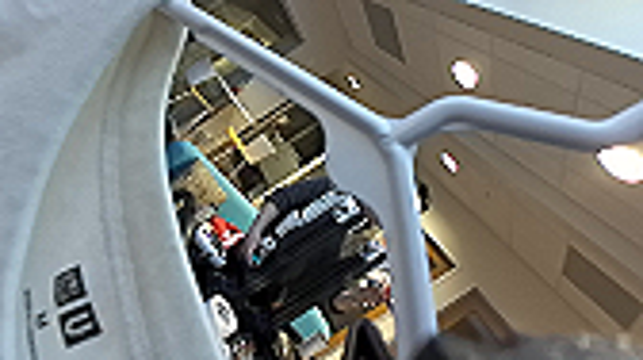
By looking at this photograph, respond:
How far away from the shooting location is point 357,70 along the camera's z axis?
3933 mm
